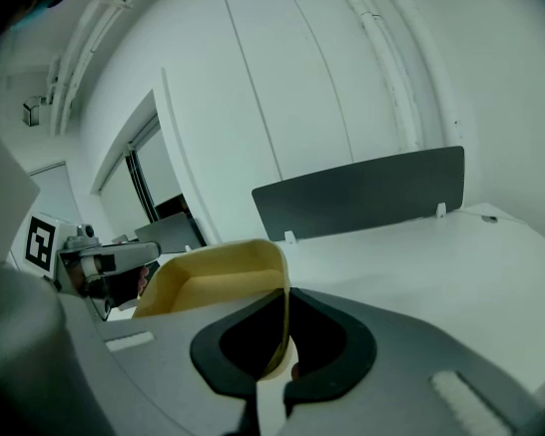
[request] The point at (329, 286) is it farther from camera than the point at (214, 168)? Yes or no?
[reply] No.
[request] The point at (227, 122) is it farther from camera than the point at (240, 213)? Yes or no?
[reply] No.
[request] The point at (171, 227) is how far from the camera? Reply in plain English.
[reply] It's 0.820 m away.
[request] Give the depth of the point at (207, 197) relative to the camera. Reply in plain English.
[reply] 0.778 m from the camera.
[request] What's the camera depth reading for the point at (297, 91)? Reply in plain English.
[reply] I'd estimate 0.469 m.
